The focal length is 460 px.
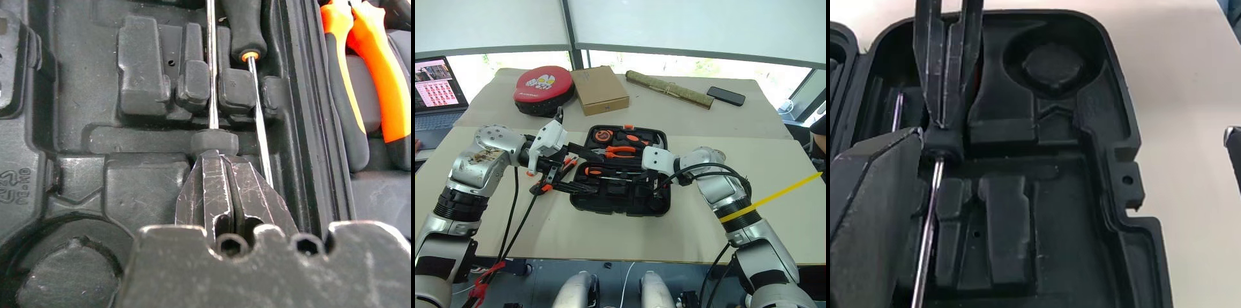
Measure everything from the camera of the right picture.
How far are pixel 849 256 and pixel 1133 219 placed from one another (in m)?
0.14

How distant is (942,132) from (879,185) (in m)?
0.15

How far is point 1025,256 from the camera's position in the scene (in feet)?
0.63

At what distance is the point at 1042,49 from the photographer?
27.0cm

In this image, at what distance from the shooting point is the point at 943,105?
0.719 feet

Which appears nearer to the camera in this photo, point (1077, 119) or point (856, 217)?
point (856, 217)

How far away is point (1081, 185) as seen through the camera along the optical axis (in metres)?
0.23

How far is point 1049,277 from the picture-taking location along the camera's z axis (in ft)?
0.66

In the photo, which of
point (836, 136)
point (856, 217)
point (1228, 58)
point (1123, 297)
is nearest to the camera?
point (856, 217)

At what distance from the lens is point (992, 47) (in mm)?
262

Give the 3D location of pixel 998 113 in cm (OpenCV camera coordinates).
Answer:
(-1.9, -2.1, 23.4)

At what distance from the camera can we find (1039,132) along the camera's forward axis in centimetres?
23.6

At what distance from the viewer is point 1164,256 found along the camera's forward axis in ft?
0.60

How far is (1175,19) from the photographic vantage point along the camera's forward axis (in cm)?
30.8

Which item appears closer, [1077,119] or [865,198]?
[865,198]

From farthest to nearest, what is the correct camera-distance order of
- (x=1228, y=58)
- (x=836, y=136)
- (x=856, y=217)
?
1. (x=1228, y=58)
2. (x=836, y=136)
3. (x=856, y=217)

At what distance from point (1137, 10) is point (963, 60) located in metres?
0.16

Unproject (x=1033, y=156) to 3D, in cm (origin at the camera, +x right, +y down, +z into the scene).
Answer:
(-0.1, 0.1, 23.5)

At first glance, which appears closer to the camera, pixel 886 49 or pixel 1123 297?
pixel 1123 297

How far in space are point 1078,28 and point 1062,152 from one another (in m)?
0.08

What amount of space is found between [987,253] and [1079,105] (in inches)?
3.49

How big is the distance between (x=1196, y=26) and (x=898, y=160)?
0.27 meters

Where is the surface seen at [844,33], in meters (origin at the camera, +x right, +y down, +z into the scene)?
(-0.115, -0.072, 0.270)
